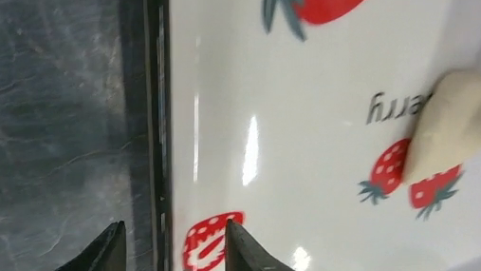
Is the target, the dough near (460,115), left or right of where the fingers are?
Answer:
Right.
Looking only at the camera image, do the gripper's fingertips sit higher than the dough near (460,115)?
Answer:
No.
